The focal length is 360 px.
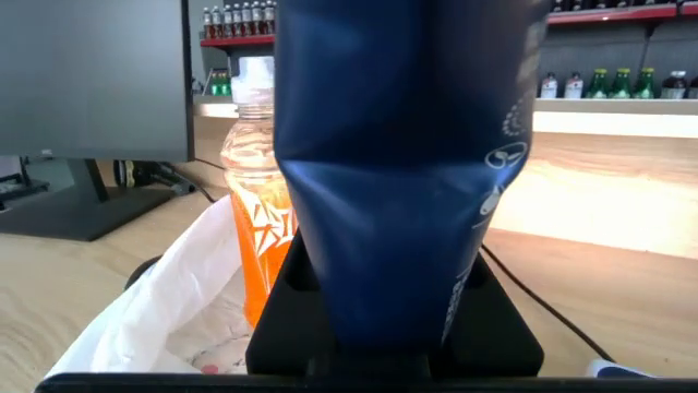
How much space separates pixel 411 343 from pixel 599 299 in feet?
1.307

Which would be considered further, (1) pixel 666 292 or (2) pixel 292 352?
(1) pixel 666 292

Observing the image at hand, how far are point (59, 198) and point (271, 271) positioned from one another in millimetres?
596

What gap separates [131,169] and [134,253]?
29.5 cm

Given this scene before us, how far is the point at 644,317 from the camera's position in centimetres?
34.0

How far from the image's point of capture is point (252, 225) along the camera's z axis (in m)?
0.269

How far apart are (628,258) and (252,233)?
451 millimetres

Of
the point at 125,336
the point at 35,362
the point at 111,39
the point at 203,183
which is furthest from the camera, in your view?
the point at 203,183

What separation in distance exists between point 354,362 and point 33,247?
622mm

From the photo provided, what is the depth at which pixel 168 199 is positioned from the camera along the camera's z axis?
0.650 m

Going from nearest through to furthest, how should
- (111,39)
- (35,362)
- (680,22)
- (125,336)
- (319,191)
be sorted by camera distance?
(319,191)
(125,336)
(35,362)
(111,39)
(680,22)

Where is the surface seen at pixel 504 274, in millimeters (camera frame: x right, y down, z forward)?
(181, 91, 411)

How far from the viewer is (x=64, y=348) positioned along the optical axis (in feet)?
1.043

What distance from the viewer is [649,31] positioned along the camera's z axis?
1581 mm

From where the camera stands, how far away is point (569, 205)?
0.451m

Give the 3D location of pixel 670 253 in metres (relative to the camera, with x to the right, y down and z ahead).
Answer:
(0.387, 0.070, 0.426)

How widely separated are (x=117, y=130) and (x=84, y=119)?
62 millimetres

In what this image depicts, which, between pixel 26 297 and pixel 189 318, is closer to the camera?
pixel 189 318

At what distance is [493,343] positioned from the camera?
0.225ft

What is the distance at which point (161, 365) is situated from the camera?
270mm

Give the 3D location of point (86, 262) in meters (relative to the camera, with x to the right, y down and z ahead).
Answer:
(-0.335, 0.086, 0.457)

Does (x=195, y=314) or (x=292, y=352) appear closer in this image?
(x=292, y=352)

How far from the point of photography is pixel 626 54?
1.641 metres
